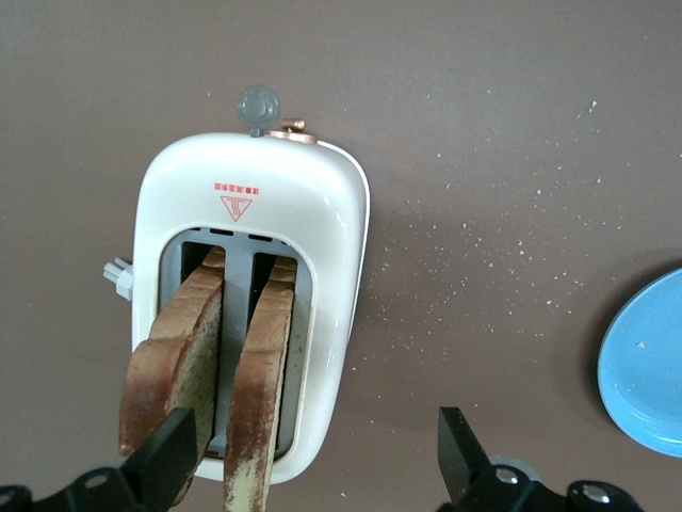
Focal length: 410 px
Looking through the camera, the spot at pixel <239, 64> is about 13.9 in away.
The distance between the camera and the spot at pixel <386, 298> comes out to 15.7 in.
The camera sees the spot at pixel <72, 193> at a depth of 15.5 in.
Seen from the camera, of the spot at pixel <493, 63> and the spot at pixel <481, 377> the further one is the spot at pixel <481, 377>.
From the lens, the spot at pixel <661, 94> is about 13.3 in away.
